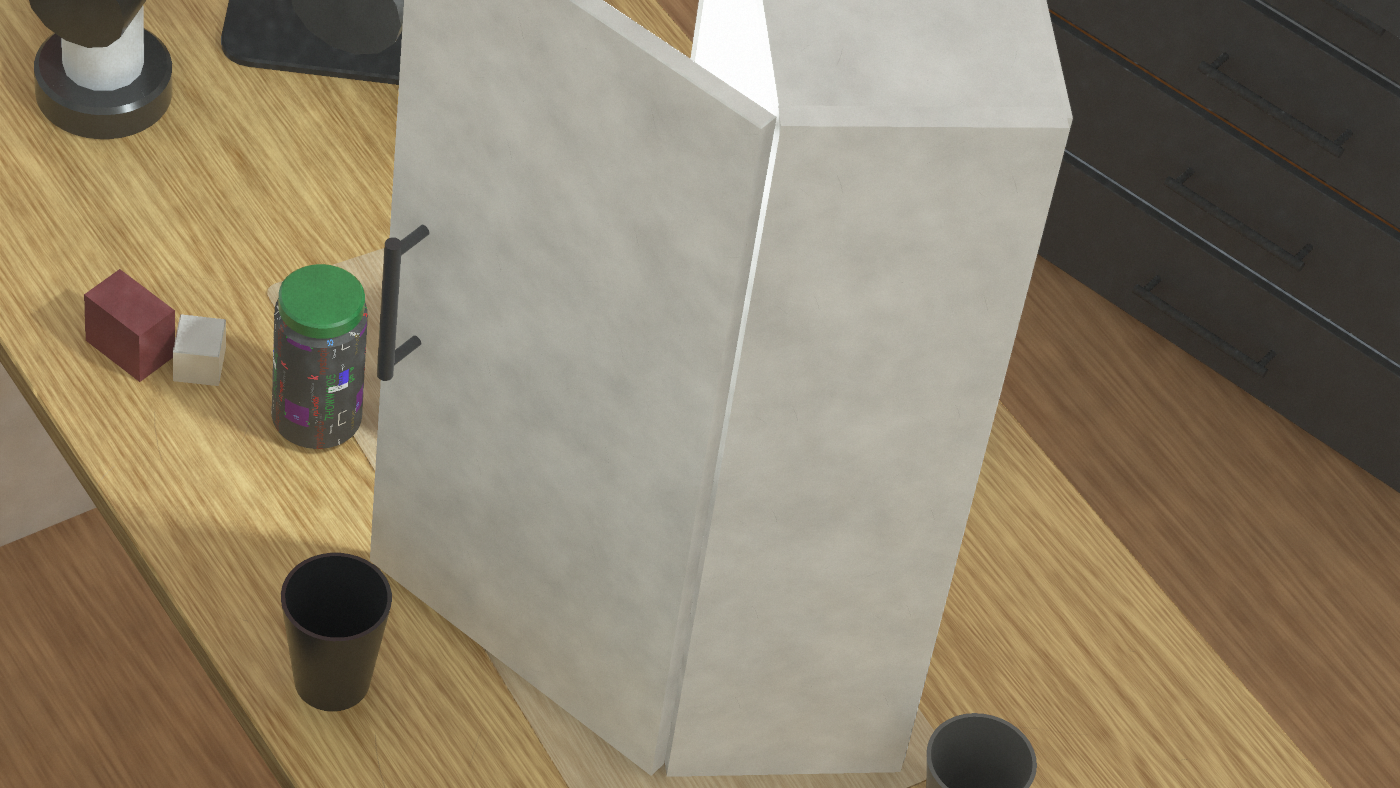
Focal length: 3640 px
the spot at (203, 393) → the cup at (334, 627) length: 0.8 ft.
the jar at (319, 356) distance from the block at (199, 350): 0.4 ft.
d(the spot at (640, 730), the spot at (367, 561)): 0.7 ft.
sensor-to-cup at (334, 627) distance: 8.3 ft.
lens-to-jar at (319, 356) distance: 8.5 ft.
the spot at (135, 140) depth from viewpoint: 9.3 ft.
